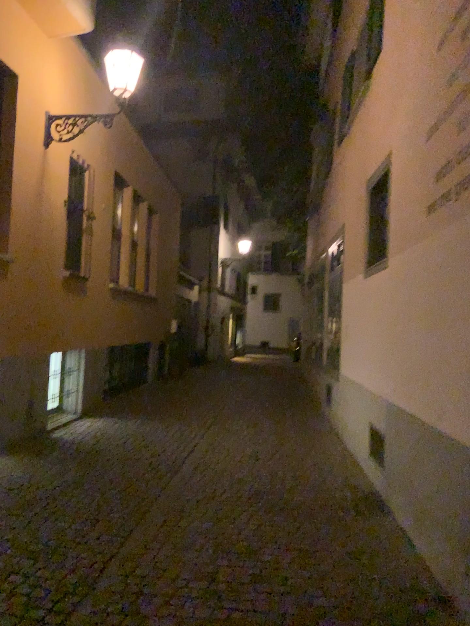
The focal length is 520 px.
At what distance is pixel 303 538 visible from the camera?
12.2 ft

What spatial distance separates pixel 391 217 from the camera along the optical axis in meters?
4.76

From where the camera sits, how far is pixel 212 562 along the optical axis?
3.33 meters

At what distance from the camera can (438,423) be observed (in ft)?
10.7

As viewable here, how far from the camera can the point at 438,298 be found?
342cm

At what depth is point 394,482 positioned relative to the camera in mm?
4223

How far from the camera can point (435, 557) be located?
3.06 metres

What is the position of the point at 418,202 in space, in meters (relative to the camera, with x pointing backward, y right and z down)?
(-3.91, 1.38, -0.77)

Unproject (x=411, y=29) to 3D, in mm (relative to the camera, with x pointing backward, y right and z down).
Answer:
(-4430, 1504, -2353)

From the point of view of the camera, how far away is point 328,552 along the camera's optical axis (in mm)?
3486

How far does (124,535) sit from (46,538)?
527mm

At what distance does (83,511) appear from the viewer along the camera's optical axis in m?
4.08

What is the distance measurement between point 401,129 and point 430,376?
7.56 ft

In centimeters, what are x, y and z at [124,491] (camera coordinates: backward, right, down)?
(-456, -95, 162)
